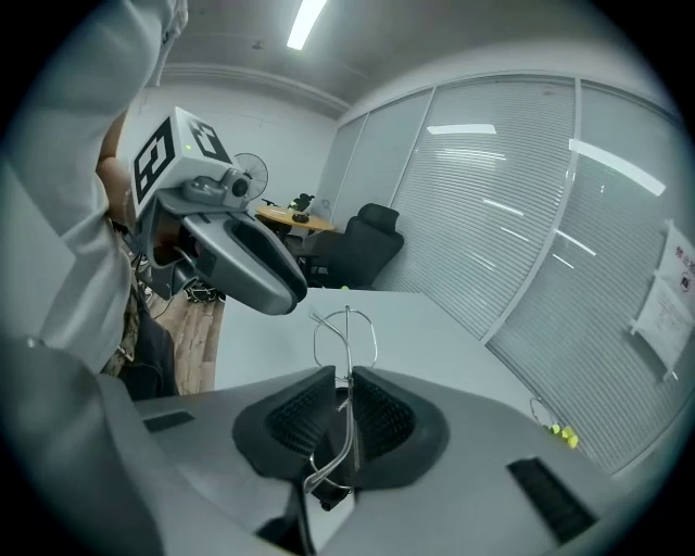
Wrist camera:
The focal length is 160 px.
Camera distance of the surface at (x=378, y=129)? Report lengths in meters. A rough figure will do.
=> 1.33 meters
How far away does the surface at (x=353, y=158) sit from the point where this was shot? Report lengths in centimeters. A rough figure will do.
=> 171 centimeters
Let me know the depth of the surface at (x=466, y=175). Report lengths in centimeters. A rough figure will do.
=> 71 centimeters
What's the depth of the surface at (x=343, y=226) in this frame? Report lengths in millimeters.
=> 1823 millimeters
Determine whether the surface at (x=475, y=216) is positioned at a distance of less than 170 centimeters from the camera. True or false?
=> True
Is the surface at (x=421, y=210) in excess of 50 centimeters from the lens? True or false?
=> True
